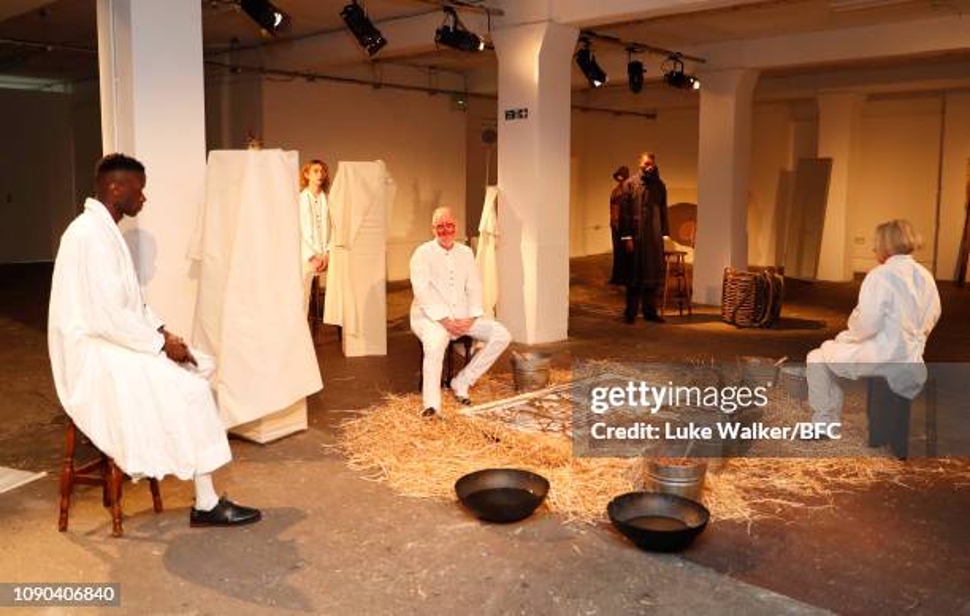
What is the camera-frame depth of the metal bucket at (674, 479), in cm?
389.5
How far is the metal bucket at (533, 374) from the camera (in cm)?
602.0
